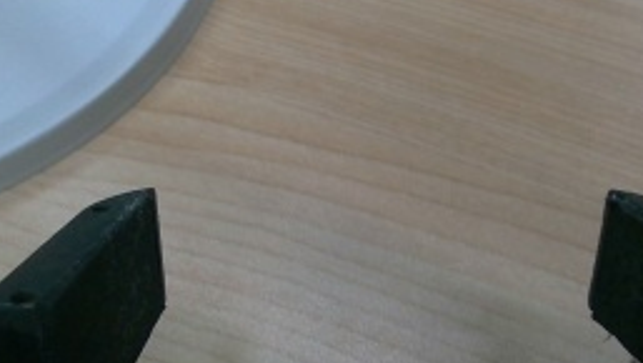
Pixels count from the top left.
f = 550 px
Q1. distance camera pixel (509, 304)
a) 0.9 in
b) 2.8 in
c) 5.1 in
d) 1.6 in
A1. c

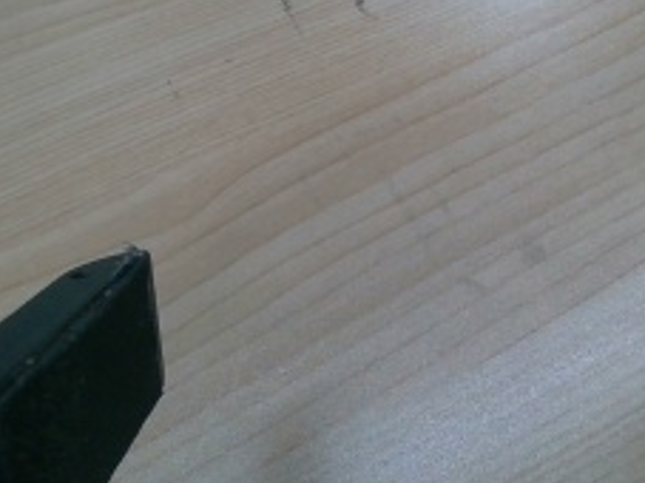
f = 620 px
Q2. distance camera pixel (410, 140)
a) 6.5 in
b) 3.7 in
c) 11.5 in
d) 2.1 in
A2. a

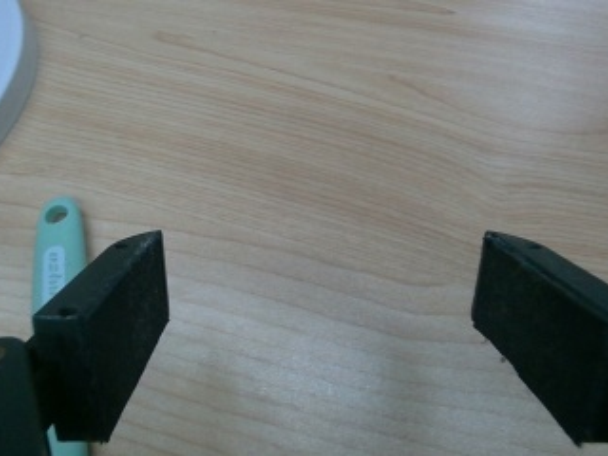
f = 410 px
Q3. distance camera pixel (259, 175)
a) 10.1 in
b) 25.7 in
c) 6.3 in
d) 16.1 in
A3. c

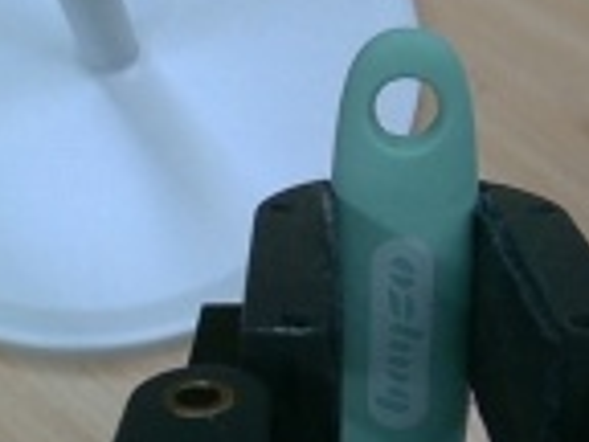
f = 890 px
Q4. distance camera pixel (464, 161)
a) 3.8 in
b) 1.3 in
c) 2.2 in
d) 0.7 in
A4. a

